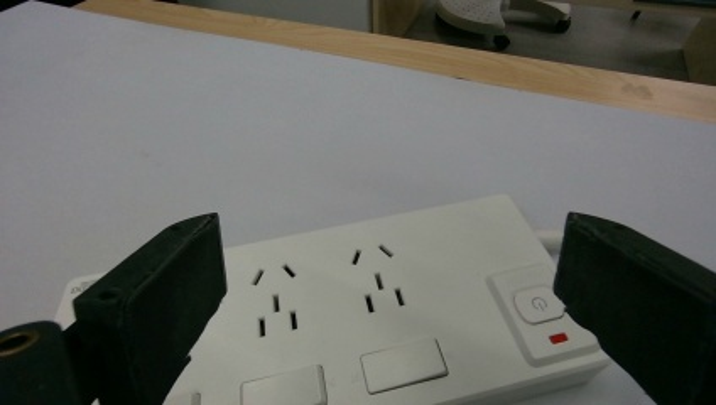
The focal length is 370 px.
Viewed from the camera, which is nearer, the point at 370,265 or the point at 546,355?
the point at 546,355

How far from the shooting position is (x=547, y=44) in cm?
157.3

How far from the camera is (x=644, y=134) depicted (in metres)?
0.246

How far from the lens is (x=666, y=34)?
159.2 centimetres

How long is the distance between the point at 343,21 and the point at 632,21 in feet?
4.506

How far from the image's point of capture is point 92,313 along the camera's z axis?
5.7 cm

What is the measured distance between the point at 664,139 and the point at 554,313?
184mm

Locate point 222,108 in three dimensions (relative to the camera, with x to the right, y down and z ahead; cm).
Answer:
(-10.6, -7.5, 28.7)

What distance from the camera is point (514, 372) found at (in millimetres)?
129

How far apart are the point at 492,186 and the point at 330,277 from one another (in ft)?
0.395

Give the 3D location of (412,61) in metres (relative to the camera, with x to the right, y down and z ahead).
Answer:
(0.055, -0.140, 0.359)

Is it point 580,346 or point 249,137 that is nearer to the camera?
point 580,346

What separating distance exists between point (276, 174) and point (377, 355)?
0.457 feet

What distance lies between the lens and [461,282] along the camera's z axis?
15.3 centimetres

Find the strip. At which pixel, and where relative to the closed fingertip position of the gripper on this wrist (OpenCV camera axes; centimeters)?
(380, 311), offset (0.1, 3.5, 3.4)

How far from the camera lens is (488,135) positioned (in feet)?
0.825

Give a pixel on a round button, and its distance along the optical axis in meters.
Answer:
[539, 304], 0.142 meters

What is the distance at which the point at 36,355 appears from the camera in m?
0.051

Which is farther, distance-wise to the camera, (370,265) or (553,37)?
(553,37)
